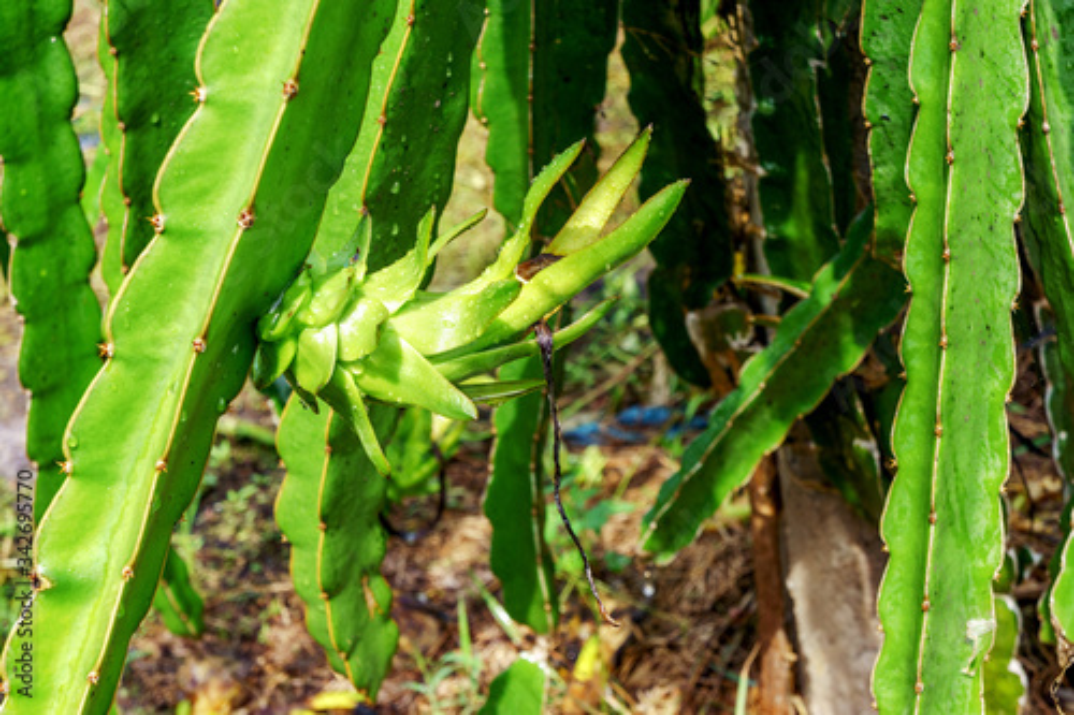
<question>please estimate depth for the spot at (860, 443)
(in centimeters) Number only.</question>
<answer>89.1</answer>
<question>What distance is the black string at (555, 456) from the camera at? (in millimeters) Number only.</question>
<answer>608</answer>
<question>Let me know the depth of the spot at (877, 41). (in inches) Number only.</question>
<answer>28.9</answer>
